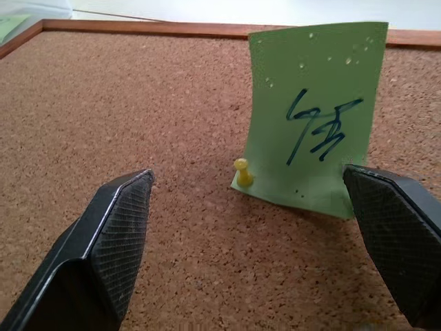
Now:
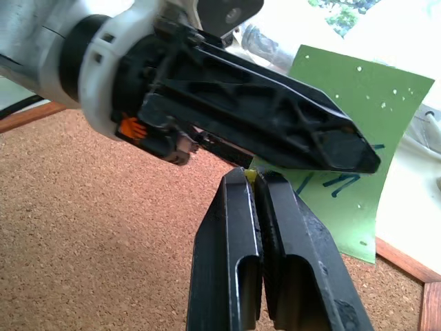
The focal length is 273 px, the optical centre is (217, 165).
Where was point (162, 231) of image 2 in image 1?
[123, 120]
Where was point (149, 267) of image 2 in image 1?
[115, 157]
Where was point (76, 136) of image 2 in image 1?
[10, 80]
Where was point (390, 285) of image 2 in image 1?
[428, 67]
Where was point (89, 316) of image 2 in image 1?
[55, 224]
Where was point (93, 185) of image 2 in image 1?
[36, 112]
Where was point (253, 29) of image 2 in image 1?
out of view
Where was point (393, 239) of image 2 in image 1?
[418, 27]
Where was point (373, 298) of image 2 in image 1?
[410, 87]
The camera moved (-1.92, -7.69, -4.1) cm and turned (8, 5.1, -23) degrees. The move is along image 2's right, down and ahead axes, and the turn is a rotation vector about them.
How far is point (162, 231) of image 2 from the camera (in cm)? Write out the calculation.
Match in image 1: (123, 120)
Lens distortion: small
With the camera's turn undone = (123, 120) rotated by (-8, -5.1, 23) degrees = (116, 119)
Parallax in y = 119 - 231 = -112 px
Pixels from centre = 119 - 165 = -46 px
Depth = (focal length * move down - pixels from centre * move ahead) / parallax = (273 * (-7.69) - (-46) * (-4.1)) / (-112) = (-2099.37 - 188.6) / (-112) = -2287.97 / (-112) = 20.4 cm
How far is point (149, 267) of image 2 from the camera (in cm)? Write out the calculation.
Match in image 1: (115, 157)
Lens distortion: small
With the camera's turn undone = (115, 157) rotated by (-8, -5.1, 23) degrees = (92, 149)
Parallax in y = 149 - 267 = -118 px
Pixels from centre = 149 - 165 = -16 px
Depth = (focal length * move down - pixels from centre * move ahead) / parallax = (273 * (-7.69) - (-16) * (-4.1)) / (-118) = (-2099.37 - 65.6) / (-118) = -2164.97 / (-118) = 18.3 cm
